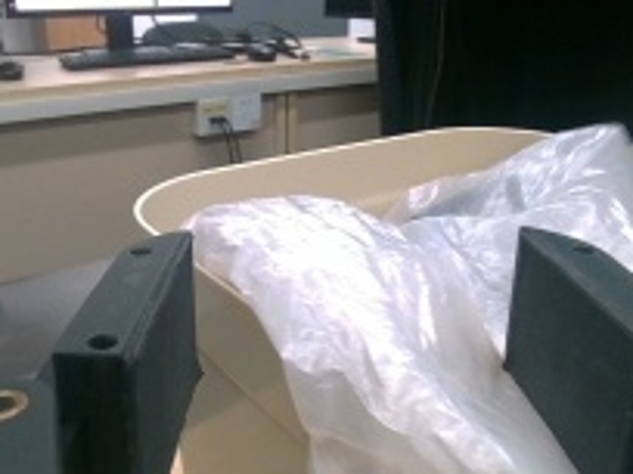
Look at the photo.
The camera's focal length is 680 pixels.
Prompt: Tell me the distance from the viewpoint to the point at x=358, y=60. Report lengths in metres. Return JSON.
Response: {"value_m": 1.781}

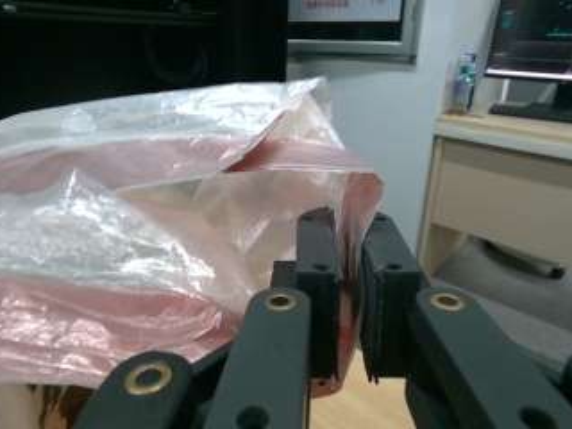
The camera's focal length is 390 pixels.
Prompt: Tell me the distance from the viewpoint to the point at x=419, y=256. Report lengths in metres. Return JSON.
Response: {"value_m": 1.579}

